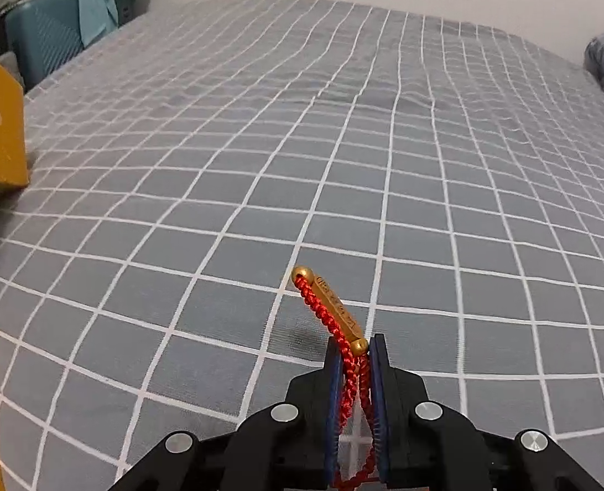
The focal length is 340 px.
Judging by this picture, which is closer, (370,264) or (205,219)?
(370,264)

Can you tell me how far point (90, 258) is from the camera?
196 millimetres

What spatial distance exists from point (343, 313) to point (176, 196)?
0.583ft

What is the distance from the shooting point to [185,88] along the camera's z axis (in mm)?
434

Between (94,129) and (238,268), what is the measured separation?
32.3 centimetres

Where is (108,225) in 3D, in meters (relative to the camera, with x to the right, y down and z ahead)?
(-0.143, -0.017, 0.221)

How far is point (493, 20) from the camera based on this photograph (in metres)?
0.702

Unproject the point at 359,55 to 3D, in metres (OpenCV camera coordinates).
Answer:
(0.094, -0.358, 0.561)

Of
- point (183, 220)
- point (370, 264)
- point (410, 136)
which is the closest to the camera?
point (370, 264)

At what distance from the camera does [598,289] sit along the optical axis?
181mm

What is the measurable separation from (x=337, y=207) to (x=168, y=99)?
0.320 metres

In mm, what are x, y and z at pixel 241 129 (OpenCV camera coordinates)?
(-64, -118, 332)

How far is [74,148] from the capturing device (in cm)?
32.3

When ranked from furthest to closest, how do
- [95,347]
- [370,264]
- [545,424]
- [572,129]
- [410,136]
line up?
[572,129] > [410,136] > [370,264] > [95,347] > [545,424]

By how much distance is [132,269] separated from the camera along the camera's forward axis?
190mm

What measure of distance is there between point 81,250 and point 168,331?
10.4cm

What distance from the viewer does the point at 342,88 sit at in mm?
428

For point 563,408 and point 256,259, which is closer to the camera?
point 563,408

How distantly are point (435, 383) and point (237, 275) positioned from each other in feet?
0.391

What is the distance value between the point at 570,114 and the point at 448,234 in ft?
1.844

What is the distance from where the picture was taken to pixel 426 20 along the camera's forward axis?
72.1 cm

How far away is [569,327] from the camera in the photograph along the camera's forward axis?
6.26 inches

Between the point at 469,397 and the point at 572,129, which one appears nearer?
the point at 469,397
